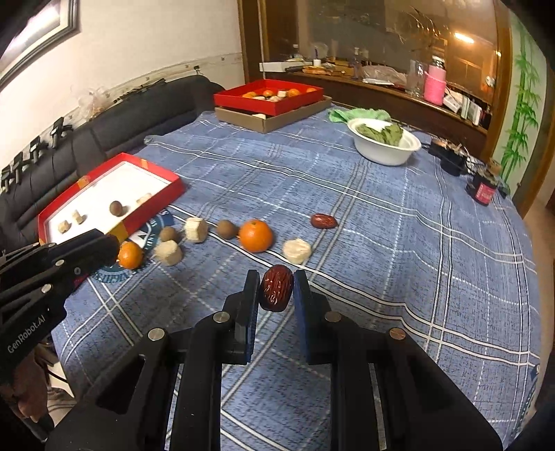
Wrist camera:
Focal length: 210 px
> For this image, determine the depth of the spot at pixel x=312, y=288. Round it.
19 cm
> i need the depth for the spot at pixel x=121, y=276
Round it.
21 cm
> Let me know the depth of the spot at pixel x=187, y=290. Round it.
20 cm
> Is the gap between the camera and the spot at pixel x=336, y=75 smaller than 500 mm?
no
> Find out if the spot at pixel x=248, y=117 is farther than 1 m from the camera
no
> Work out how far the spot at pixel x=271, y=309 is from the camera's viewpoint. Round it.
11 cm
